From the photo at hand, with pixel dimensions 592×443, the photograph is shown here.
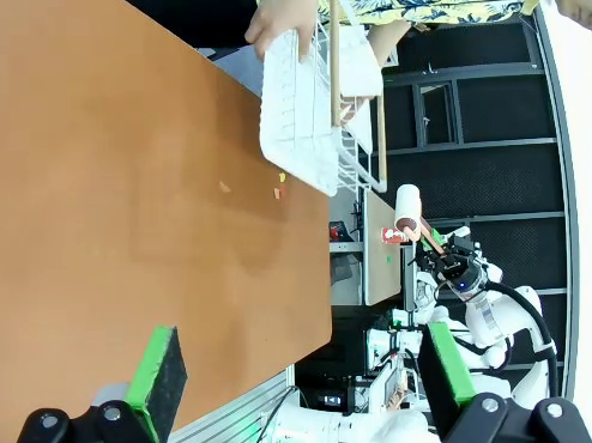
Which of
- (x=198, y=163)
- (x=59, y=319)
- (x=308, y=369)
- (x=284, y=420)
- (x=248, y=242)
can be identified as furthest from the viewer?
(x=308, y=369)

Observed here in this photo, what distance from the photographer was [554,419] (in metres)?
0.11

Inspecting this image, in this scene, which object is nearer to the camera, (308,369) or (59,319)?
(59,319)

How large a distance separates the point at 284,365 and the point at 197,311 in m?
0.36

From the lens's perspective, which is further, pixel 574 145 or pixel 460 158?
pixel 460 158

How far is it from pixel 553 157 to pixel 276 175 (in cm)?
350.7

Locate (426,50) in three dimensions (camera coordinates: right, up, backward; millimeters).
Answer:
(1304, 1708, -3997)

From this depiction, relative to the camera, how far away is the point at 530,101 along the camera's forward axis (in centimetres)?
358.7

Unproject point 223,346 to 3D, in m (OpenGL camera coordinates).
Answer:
(-0.121, -0.209, -0.699)

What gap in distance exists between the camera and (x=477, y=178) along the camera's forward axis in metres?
3.74

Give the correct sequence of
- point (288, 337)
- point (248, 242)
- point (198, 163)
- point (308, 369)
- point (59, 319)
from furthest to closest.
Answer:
1. point (308, 369)
2. point (288, 337)
3. point (248, 242)
4. point (198, 163)
5. point (59, 319)

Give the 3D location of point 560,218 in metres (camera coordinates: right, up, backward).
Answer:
(2.365, 0.019, -3.399)

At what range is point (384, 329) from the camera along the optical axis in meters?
2.40

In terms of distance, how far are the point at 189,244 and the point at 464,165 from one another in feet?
11.95

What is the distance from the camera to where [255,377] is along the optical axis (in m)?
0.80

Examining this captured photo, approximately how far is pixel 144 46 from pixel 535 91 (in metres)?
4.03

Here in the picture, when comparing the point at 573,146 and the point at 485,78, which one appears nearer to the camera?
the point at 573,146

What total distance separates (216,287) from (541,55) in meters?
4.18

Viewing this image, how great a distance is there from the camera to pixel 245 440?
0.95 meters

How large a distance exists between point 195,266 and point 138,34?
35.1 centimetres

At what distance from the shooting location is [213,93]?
0.72m

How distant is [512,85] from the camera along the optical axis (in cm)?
366.0

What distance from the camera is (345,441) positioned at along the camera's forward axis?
1.02 m
